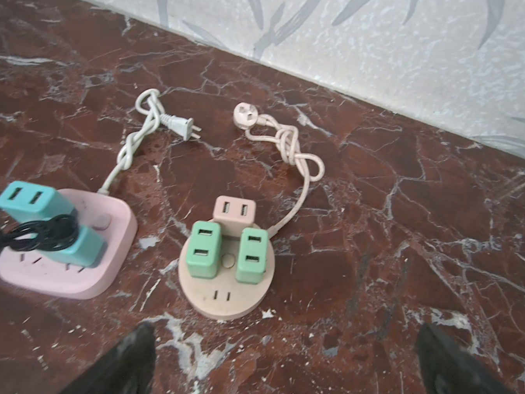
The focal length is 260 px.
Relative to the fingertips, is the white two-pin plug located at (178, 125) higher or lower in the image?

higher

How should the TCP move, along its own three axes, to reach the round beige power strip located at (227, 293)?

left by 0.054m; down by 0.123m; forward by 0.130m

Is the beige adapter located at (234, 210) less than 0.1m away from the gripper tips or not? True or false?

false

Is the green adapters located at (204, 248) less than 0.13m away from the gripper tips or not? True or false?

false

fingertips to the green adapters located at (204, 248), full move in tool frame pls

left by 0.069m; down by 0.068m; forward by 0.128m

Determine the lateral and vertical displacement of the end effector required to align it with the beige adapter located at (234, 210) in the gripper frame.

left by 0.045m; down by 0.052m

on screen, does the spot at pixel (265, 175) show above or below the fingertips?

above

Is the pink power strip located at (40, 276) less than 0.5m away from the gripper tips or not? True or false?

true

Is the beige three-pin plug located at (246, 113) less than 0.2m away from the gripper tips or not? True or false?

false

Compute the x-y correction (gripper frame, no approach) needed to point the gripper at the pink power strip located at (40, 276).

left by 0.223m; down by 0.094m

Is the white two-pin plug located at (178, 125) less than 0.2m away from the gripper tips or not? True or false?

false

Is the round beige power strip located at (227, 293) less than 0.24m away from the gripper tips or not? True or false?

true

